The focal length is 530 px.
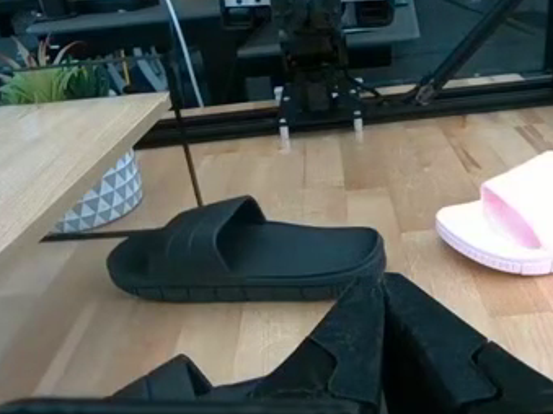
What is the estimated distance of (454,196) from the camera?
543mm

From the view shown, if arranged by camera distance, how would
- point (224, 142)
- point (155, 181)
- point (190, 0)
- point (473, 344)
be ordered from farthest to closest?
point (190, 0) → point (224, 142) → point (155, 181) → point (473, 344)

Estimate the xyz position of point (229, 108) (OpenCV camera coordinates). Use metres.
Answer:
(-0.077, -0.168, 0.910)

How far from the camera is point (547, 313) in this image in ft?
1.209

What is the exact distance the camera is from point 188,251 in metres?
0.428

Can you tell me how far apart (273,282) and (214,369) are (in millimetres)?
81

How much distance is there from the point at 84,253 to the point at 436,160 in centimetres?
40.8

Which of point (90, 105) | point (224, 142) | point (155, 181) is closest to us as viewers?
point (90, 105)

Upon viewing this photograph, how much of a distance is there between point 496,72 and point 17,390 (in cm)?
75.2

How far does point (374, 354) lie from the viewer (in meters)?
0.069

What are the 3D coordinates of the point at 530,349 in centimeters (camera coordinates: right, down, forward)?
(17.3, 9.7, 34.2)

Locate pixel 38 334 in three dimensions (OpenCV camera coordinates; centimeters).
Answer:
(-19.1, 10.4, 44.6)

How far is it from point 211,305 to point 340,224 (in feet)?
0.519

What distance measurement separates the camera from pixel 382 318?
82 mm

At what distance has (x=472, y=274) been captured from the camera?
1.391 ft

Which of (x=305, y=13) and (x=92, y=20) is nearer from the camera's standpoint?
(x=305, y=13)

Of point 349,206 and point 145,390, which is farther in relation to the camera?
point 349,206

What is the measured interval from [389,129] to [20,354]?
524 mm

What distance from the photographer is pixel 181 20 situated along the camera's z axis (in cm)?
104.5

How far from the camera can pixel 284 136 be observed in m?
0.753

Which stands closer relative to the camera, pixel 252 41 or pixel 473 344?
pixel 473 344

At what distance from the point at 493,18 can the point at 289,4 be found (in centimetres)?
31.3

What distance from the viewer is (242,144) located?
2.509 ft
